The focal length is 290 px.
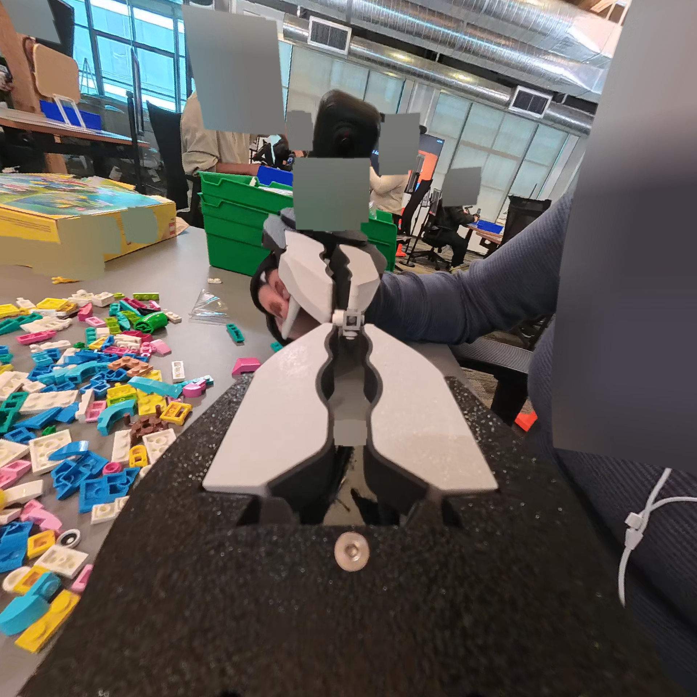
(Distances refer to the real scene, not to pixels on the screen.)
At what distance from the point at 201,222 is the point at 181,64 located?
471.6 cm

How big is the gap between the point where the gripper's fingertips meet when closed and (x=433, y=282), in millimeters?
268

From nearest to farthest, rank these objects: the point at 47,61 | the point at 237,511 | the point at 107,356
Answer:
the point at 237,511 → the point at 107,356 → the point at 47,61

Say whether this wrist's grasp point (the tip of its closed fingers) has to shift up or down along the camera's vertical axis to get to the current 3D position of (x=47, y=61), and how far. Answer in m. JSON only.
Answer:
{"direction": "up", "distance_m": 1.618}

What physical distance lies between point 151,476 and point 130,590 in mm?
22

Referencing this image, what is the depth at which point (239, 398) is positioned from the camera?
0.09m

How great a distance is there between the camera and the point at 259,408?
0.08 metres

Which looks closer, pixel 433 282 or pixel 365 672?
pixel 365 672

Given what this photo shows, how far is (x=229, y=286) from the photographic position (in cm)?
41.7

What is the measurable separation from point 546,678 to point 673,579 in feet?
0.74

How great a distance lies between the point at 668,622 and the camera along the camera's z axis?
0.18m

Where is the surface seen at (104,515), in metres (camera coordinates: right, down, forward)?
(-0.117, 0.080, 0.140)

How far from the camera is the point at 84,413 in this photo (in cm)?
18.1

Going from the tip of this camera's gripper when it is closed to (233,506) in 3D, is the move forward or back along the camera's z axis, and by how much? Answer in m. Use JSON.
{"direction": "back", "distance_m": 0.084}

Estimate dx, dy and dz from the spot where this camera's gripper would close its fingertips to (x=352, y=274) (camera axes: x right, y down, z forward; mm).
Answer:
(2, -34, 25)

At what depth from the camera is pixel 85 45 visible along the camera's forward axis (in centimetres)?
396.4

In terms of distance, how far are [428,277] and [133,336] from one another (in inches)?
12.96

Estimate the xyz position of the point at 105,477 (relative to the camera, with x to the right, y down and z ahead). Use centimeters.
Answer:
(-12.7, 6.8, 15.3)

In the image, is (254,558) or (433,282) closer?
(254,558)

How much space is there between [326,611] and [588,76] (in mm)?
6182

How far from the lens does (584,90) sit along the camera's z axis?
4.07m

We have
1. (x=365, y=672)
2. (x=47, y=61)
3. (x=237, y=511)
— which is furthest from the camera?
(x=47, y=61)

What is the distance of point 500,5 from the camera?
3.27m

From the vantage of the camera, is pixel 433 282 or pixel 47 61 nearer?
pixel 433 282

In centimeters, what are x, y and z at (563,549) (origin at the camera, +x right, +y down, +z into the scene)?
(3.9, 3.7, 5.4)

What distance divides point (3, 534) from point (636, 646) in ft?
0.68

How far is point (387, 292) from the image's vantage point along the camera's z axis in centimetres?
34.7
